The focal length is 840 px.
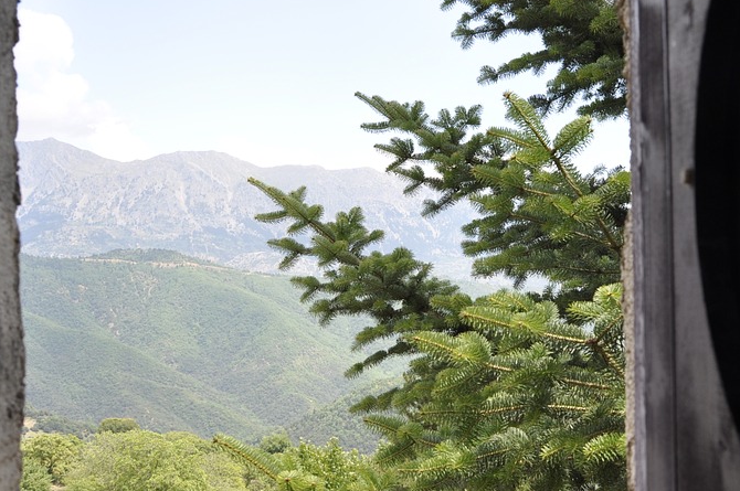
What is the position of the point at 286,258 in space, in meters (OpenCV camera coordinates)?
(-0.34, 0.05, 3.59)

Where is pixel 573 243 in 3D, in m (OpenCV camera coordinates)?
(0.79, -0.01, 3.18)

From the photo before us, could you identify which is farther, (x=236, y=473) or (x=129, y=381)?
(x=129, y=381)

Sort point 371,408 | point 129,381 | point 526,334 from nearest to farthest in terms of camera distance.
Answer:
point 526,334 < point 371,408 < point 129,381

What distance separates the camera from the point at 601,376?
2.58m

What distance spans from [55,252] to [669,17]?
44.5 m

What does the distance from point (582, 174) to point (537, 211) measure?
22 centimetres

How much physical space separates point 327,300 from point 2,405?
2.25 m

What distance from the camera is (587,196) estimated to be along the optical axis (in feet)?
8.06

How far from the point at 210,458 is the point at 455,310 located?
62.1 ft

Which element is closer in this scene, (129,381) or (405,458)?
(405,458)

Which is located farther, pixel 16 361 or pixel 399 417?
pixel 399 417

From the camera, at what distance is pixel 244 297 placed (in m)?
37.7

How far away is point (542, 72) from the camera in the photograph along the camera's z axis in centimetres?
342

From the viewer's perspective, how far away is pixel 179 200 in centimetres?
4224

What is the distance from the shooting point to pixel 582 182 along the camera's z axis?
2.80 metres

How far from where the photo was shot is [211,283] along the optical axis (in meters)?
37.5

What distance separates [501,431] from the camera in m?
2.60

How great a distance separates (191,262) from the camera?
1524 inches

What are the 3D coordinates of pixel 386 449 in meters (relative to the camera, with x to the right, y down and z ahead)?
(0.07, 0.80, 3.32)

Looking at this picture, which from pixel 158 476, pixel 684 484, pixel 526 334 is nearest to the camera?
pixel 684 484

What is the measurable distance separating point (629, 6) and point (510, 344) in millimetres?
1654

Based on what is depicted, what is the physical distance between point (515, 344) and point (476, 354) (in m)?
0.26
